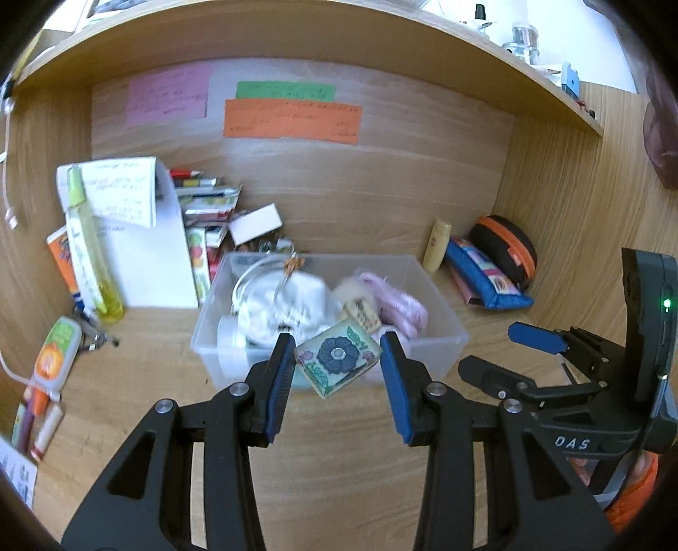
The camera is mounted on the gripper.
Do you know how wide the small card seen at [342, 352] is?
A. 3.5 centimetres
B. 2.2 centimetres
A

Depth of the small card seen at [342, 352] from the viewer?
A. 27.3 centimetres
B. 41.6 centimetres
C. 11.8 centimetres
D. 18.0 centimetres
C

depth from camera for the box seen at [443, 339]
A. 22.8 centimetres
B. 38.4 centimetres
A

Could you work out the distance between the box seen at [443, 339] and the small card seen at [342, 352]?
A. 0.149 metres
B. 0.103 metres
A

